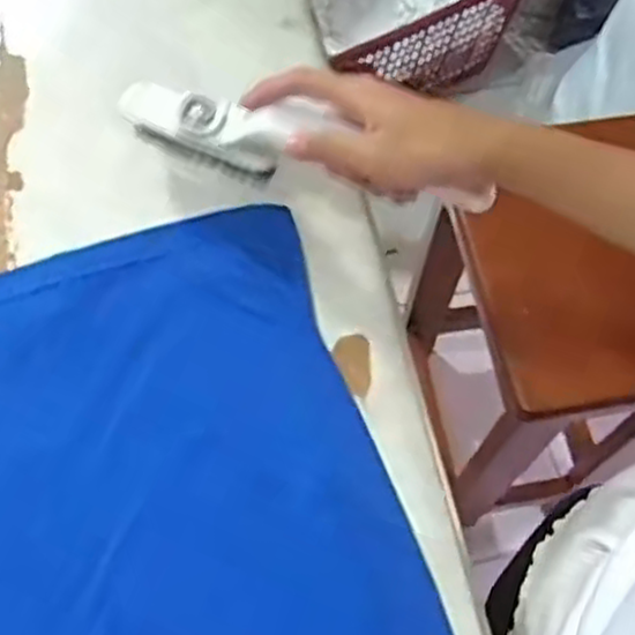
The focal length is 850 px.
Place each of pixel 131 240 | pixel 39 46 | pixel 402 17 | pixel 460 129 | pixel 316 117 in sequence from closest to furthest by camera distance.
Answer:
pixel 460 129 → pixel 316 117 → pixel 131 240 → pixel 39 46 → pixel 402 17

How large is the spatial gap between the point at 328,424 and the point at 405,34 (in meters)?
0.942

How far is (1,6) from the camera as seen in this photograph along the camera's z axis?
574 mm

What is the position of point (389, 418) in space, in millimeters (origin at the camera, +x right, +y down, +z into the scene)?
(39, 53, 462)

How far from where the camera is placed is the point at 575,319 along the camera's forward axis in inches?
29.11

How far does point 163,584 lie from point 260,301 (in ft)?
0.507

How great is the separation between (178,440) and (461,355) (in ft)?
2.876

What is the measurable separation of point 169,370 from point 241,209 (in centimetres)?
10.7

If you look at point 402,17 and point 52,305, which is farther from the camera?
point 402,17

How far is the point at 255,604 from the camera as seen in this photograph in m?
0.437

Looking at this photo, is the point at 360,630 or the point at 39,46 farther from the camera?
the point at 39,46

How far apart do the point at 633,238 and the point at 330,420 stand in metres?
0.182

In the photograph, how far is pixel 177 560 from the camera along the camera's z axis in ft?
1.448

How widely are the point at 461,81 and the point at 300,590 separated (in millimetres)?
1247

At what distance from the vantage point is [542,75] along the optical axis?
1.469m

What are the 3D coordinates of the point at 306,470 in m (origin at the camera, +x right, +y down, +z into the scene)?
(-0.005, 0.078, 0.452)

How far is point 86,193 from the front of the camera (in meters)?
0.524

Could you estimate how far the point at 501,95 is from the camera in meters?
1.467

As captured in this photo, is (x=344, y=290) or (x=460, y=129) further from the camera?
(x=344, y=290)

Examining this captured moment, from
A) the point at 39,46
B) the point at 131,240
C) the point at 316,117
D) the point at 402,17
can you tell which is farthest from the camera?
the point at 402,17

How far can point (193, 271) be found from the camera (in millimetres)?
486

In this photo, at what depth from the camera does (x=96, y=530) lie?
44.3 centimetres

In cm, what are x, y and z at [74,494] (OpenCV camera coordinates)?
(-12.3, 8.8, 44.6)
